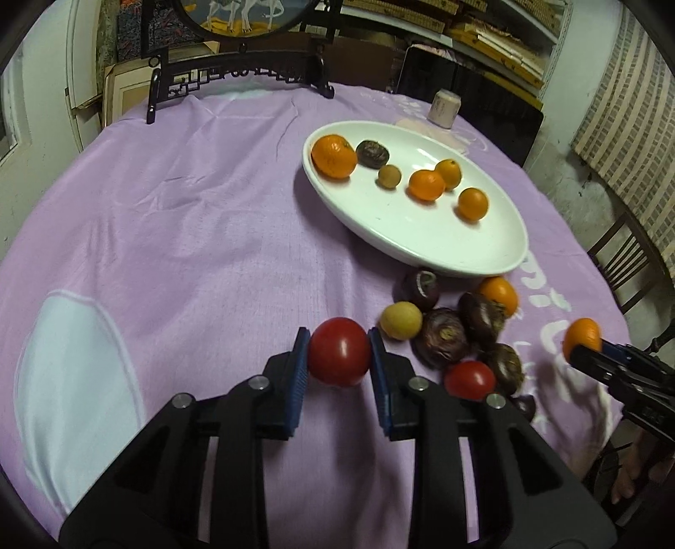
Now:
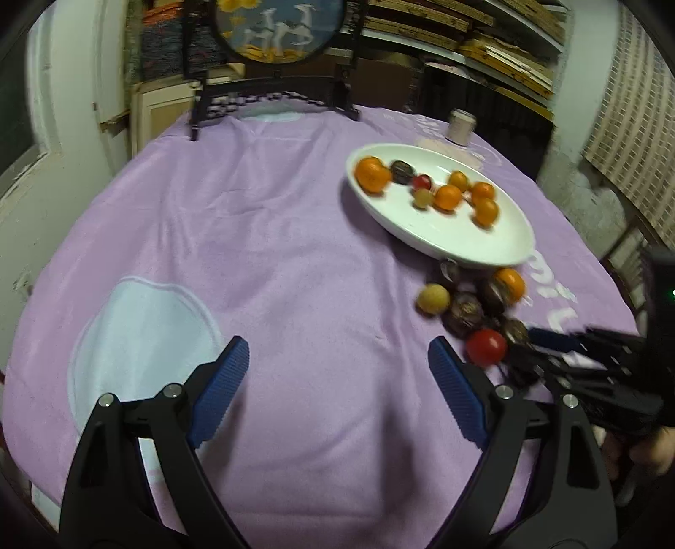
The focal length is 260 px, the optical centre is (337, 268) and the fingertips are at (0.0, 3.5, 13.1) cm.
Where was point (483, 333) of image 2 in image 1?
[465, 365]
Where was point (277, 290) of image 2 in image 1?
[198, 311]
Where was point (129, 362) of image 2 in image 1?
[55, 394]
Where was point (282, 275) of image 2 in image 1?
[205, 290]
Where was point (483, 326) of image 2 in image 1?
[464, 357]
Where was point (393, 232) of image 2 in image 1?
[355, 230]
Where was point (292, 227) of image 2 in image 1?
[229, 223]
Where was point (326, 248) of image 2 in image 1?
[266, 251]
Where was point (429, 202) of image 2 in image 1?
[403, 190]
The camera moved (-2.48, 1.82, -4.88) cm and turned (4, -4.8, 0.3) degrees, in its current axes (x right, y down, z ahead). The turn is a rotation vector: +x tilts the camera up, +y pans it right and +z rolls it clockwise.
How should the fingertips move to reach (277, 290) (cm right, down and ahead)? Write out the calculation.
In image 1: (198, 311)
Lens distortion: too large to triangulate
Depth: about 19.1 cm
Right of the camera = (x - centre x) * depth / focal length = (277 - 337) * 19.1 / 260 = -4.4 cm
Down from the camera = (y - centre y) * depth / focal length = (290 - 268) * 19.1 / 260 = 1.6 cm
From the fingertips = (right, down, depth) - fingertips = (-4.4, 1.6, 19.1) - (0.0, 3.5, 13.1) = (-4.4, -1.9, 6.0) cm
Between the fingers? no
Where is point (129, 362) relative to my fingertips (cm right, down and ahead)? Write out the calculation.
In image 1: (55, 394)
Lens distortion: too large to triangulate
Depth: about 12.3 cm
Right of the camera: about -14.0 cm
Down from the camera: about 6.3 cm
From the fingertips = (right, down, depth) - fingertips = (-14.0, 6.3, 12.3) - (0.0, 3.5, 13.1) = (-14.0, 2.8, -0.8) cm
Between the fingers? no
